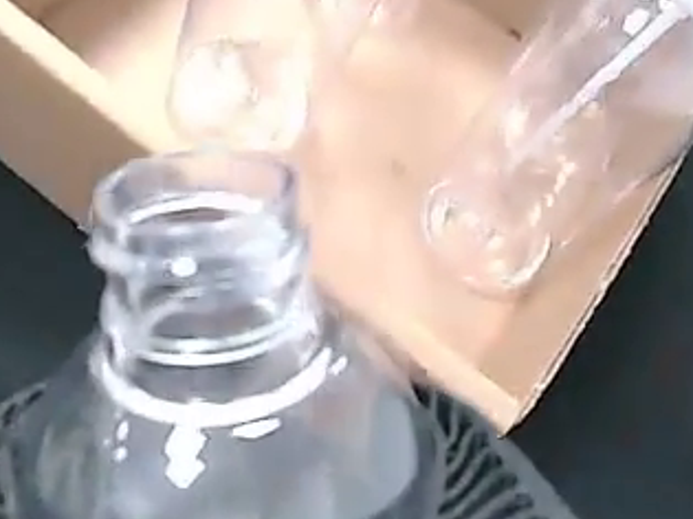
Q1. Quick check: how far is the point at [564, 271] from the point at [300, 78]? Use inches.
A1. 3.1 inches

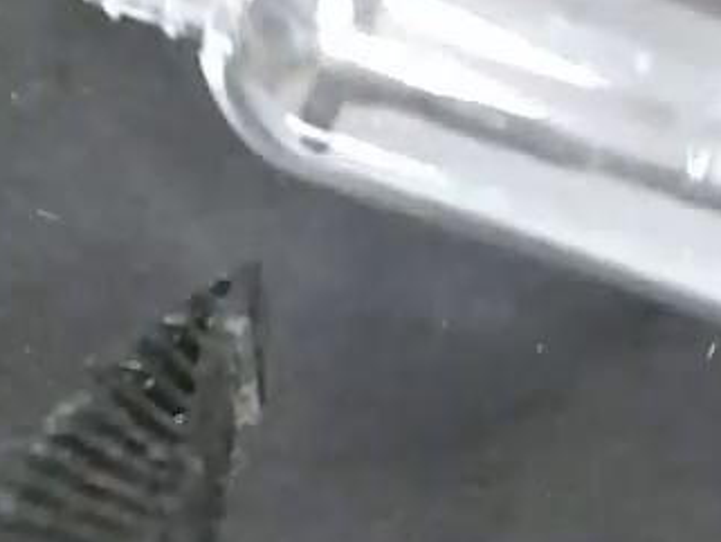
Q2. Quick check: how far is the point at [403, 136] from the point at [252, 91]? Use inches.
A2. 0.9 inches

